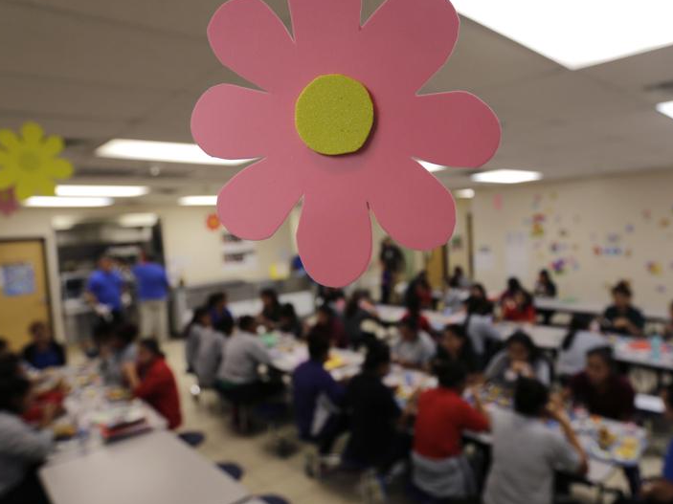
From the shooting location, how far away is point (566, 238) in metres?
7.96

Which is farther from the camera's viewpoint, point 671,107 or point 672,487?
point 671,107

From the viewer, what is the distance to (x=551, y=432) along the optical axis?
2.21m

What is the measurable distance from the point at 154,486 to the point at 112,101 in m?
2.00

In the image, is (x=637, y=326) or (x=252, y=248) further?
(x=252, y=248)

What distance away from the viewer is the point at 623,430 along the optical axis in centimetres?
272

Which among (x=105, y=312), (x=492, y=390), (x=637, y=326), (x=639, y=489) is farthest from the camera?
(x=105, y=312)

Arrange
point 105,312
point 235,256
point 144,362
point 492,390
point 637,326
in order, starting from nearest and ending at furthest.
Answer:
point 492,390, point 144,362, point 637,326, point 105,312, point 235,256

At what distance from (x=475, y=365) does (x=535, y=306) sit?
312cm

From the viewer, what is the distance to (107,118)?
2.76m

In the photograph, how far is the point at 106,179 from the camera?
5205 millimetres

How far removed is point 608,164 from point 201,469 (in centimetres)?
607

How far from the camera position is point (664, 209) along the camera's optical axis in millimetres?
6717

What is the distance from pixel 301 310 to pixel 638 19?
862cm

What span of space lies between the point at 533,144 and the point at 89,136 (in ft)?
12.0

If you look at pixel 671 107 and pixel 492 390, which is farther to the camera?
pixel 492 390

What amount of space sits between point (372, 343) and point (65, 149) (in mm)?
2776

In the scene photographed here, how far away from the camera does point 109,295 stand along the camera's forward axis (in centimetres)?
749

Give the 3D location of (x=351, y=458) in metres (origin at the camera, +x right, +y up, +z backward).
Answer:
(0.11, -1.44, -3.14)

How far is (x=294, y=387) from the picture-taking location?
3.63 metres

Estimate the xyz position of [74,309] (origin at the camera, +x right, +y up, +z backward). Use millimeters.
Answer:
(-4695, -1047, -8510)

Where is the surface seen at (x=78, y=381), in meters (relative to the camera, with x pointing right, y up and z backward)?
(-2.41, -1.22, -4.42)

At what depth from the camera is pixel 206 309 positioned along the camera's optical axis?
5.46 m
